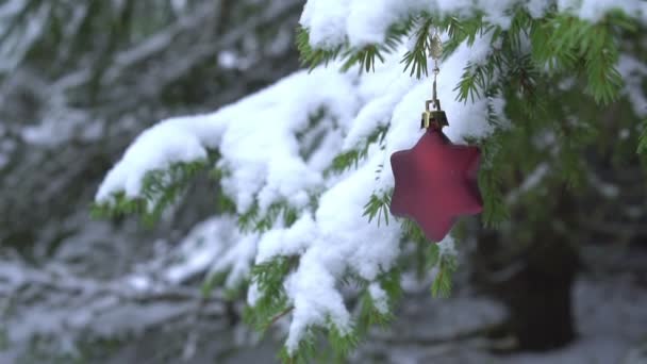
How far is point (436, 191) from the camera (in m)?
1.23
